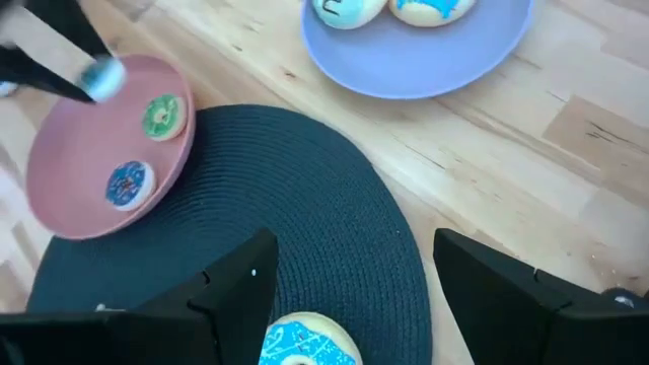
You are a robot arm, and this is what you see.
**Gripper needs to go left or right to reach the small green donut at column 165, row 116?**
Left

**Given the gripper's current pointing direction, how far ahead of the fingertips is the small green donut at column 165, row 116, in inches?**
~8.9 inches

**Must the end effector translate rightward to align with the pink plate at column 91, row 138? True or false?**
False

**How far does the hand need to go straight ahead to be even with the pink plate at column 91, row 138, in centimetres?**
~25.8 centimetres

